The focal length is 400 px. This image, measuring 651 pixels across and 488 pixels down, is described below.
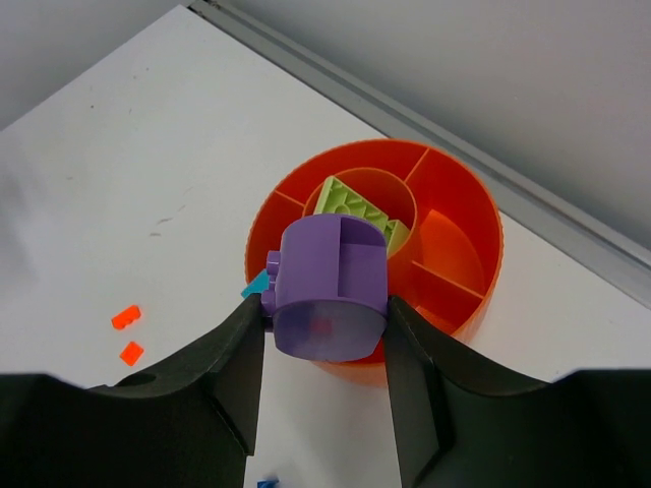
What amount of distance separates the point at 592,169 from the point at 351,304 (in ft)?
0.892

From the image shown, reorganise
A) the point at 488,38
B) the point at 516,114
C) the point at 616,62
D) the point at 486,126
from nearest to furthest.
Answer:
the point at 616,62 < the point at 488,38 < the point at 516,114 < the point at 486,126

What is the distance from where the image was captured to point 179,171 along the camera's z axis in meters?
0.436

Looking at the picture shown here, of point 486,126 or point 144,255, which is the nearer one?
point 486,126

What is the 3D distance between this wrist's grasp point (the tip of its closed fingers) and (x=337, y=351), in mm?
19

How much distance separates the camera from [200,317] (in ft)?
1.123

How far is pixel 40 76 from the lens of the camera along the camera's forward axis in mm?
625

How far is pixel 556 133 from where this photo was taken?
0.306 meters

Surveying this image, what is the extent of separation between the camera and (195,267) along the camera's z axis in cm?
36.9

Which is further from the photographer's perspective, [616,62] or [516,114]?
[516,114]

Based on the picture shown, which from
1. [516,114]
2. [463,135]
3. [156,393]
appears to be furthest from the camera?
[463,135]

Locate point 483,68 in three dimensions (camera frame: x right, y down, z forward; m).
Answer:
(0.120, -0.143, 0.315)

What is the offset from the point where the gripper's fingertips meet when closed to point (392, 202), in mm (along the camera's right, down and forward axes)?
(37, -49, 86)

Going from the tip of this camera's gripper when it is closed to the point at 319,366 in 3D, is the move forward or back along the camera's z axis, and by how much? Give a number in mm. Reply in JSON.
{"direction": "forward", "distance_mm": 123}

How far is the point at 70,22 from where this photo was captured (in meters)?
0.607

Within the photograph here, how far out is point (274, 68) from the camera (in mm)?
480

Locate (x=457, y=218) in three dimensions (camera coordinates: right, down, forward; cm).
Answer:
(8.9, -2.2, 28.8)

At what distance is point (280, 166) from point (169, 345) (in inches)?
7.75

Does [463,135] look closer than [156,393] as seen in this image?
No

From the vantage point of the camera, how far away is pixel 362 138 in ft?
1.293

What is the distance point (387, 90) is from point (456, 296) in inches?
11.50

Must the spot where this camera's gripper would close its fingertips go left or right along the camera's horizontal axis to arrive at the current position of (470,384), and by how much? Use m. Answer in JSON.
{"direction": "right", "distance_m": 0.027}

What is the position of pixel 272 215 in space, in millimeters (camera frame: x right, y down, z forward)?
(-41, -23, 270)

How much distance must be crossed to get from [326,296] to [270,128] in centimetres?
34.7

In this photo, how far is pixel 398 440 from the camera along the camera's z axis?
0.122m

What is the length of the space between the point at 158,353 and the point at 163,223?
0.136 m

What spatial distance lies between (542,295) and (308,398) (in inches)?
7.23
